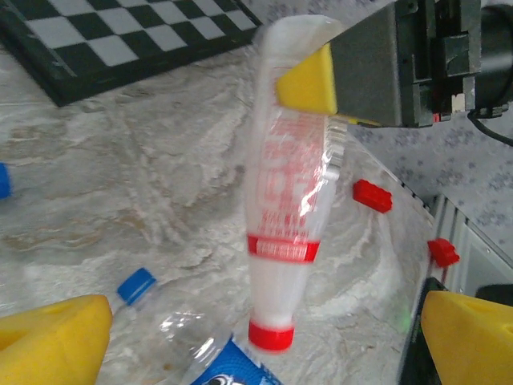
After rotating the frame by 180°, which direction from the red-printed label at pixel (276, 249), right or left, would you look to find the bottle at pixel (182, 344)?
Right

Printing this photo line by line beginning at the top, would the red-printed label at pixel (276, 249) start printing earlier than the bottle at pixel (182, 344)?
Yes

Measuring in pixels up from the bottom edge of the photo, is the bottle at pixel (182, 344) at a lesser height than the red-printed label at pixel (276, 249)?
Yes

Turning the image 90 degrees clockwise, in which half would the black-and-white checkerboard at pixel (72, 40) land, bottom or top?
Top

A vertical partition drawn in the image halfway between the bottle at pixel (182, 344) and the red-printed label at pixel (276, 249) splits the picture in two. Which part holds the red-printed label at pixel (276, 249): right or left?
Right

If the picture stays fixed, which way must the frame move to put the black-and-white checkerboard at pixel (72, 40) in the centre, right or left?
Left

